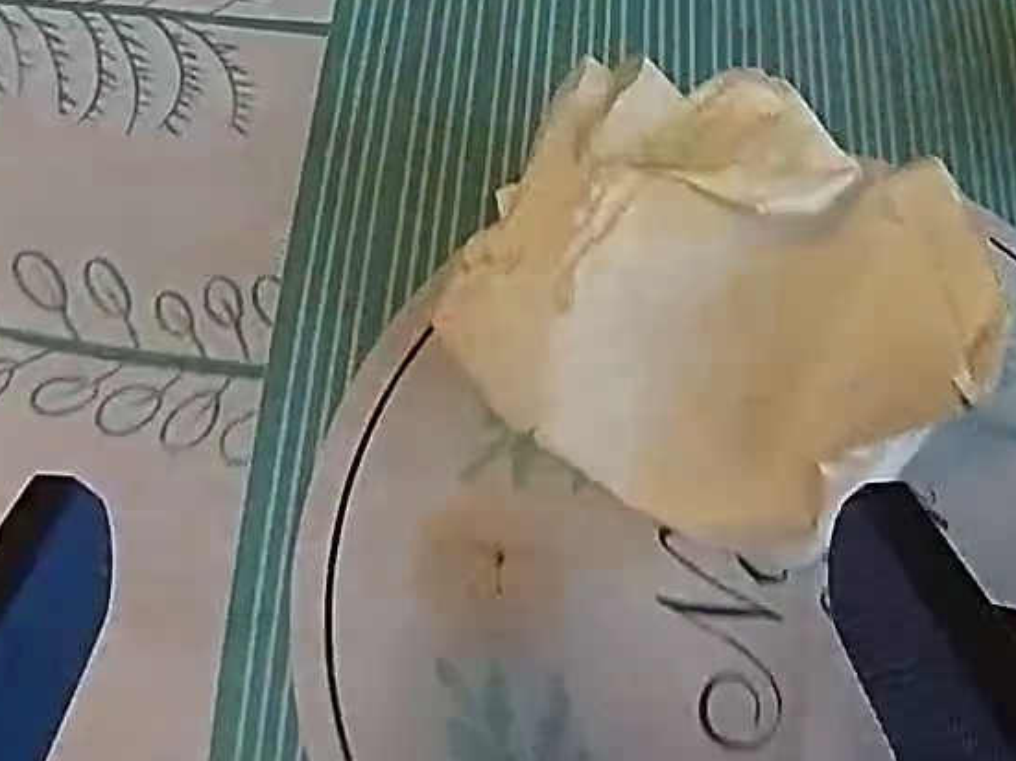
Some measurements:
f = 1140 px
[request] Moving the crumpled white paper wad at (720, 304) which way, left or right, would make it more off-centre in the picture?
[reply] right
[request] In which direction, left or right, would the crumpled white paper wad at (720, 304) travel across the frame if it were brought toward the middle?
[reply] left
